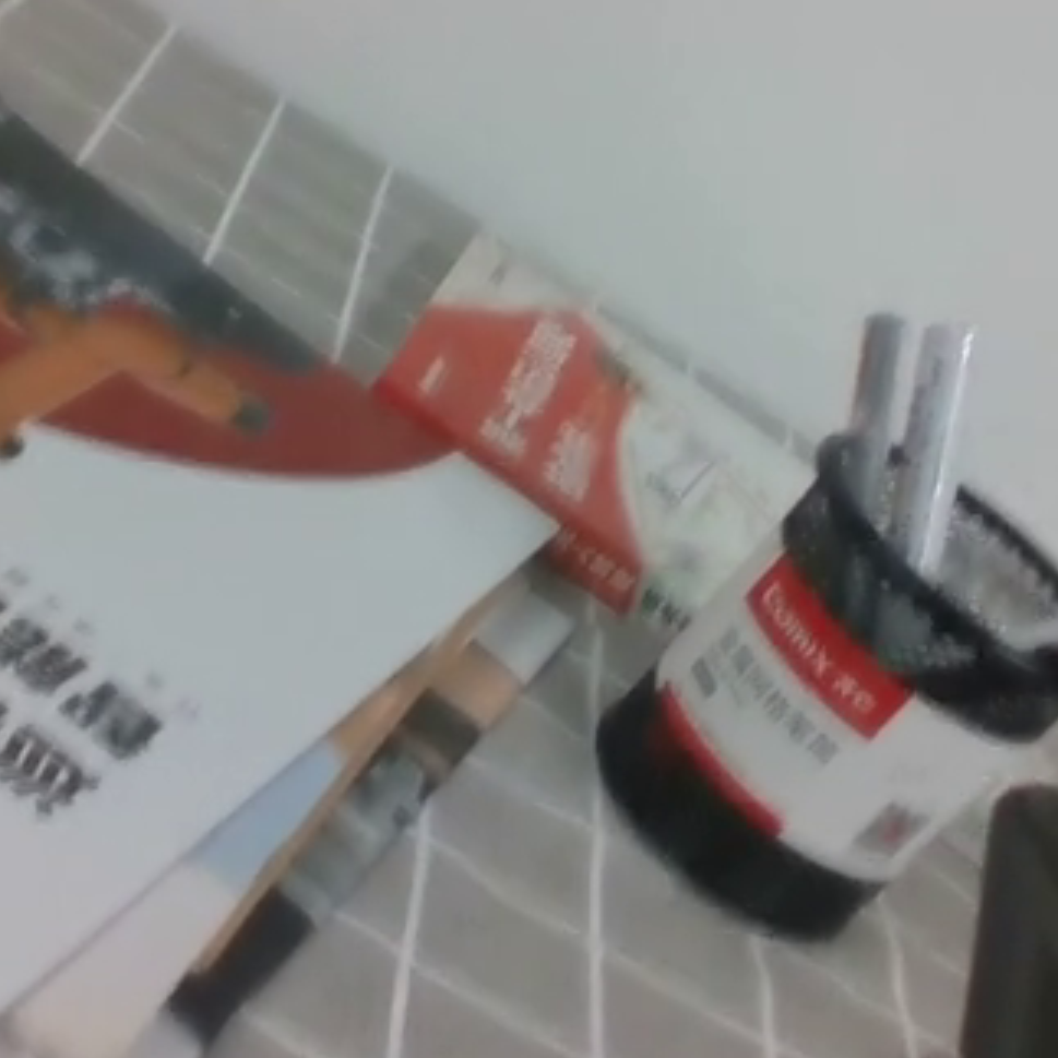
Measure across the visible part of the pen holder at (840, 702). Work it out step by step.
Physical size: about 12.8 cm
Edges: (698, 887), (998, 515)
Size in pixels = sqrt((998 - 698)^2 + (887 - 515)^2) = 478 px
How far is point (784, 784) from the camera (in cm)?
48.1
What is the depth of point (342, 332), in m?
0.639
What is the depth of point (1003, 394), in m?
0.805
